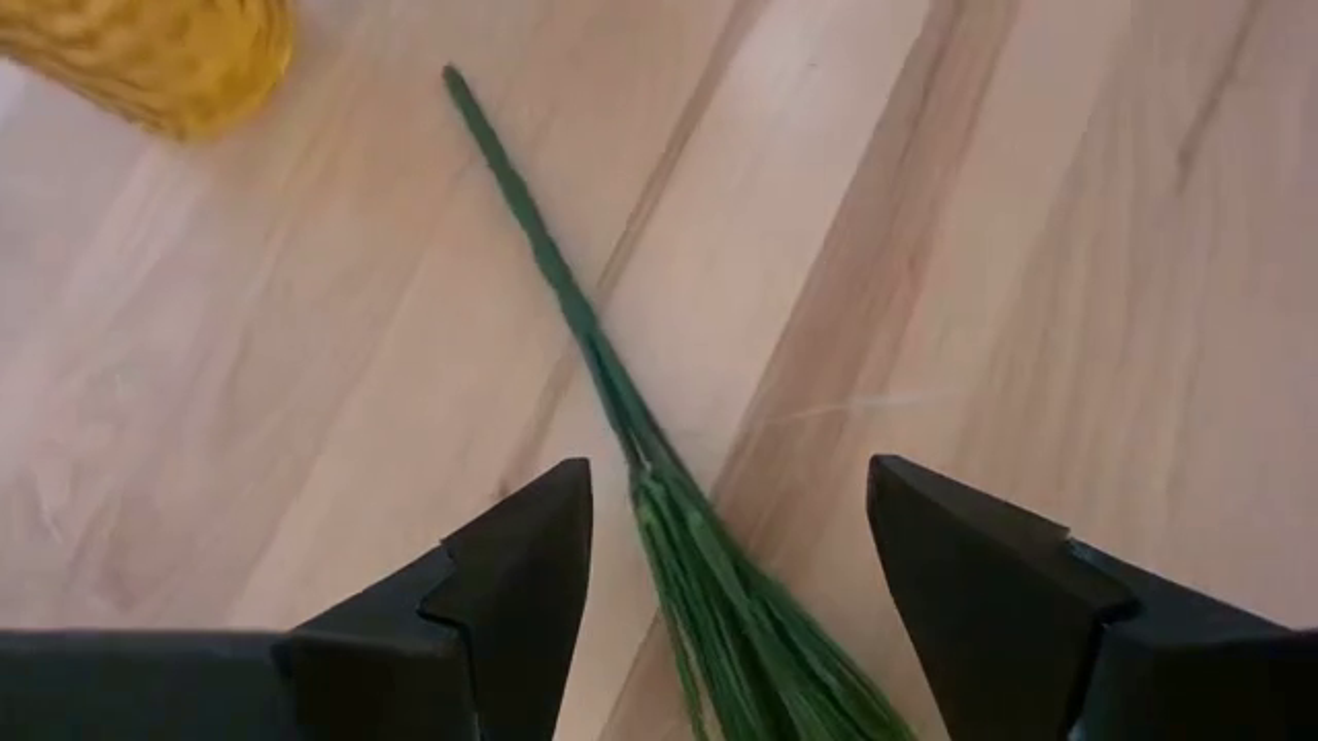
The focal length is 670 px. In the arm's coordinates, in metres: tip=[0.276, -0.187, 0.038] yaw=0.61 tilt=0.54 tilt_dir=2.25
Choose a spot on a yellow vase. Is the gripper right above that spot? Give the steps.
Yellow vase: pixel (176, 60)
Where the gripper would land: (717, 496)
Error right in the picture ≈ -0.133 m
Error up in the picture ≈ 0.108 m
Picture right, in the arm's axes = (cos(yaw), sin(yaw)) = (cos(0.61), sin(0.61)) = (0.820, 0.573)
Picture up, in the arm's axes = (-sin(yaw), cos(yaw)) = (-0.573, 0.820)
Move = error right × picture right + error up × picture up = -0.133 × (0.820, 0.573) + 0.108 × (-0.573, 0.820) = (-0.171, 0.012) m
New position = tip + move = (0.276, -0.187) + (-0.171, 0.012) = (0.105, -0.175) m
Length of the move = √((-0.171)² + 0.012²) = 0.171 m
Lined up (within 0.02 m)? 0.171 ≥ 0.02, so no
